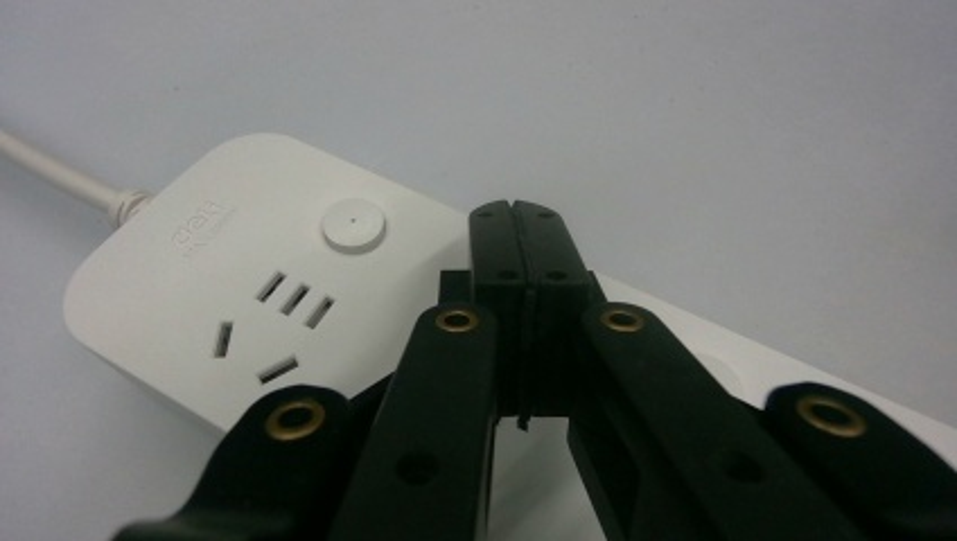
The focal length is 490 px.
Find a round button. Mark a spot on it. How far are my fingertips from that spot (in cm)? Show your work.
Where the fingertips would meet: at (500, 249), depth ≈ 10.8 cm
Round button: at (353, 224), depth ≈ 11.4 cm
Ahead = object depth − fingertip depth = 11.4 − 10.8 = 0.6 cm
Right of the fingertips ≈ -3.4 cm
Down from the fingertips ≈ -0.6 cm
Distance = √(ahead² + right² + down²) = √(0.6² + (-3.4)² + (-0.6)²) = 3.5 cm
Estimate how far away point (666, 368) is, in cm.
6.6
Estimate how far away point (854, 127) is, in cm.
19.6
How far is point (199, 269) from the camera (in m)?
0.107
